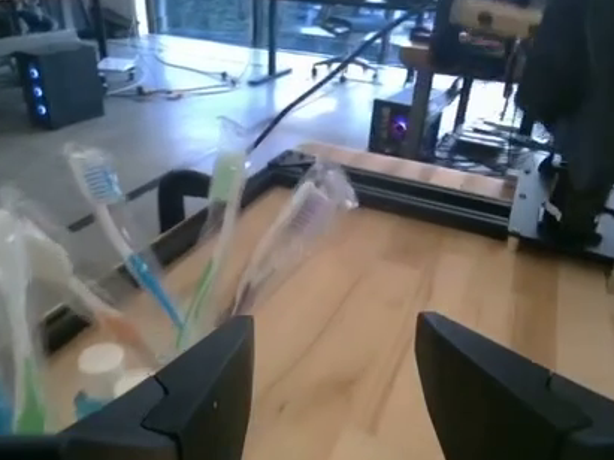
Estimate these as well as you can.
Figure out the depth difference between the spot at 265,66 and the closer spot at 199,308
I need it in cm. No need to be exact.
426
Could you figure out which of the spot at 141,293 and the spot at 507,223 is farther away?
spot at 507,223
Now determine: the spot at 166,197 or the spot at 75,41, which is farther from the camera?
spot at 75,41
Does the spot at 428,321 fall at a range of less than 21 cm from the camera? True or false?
True.
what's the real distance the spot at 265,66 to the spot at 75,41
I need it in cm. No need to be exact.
173
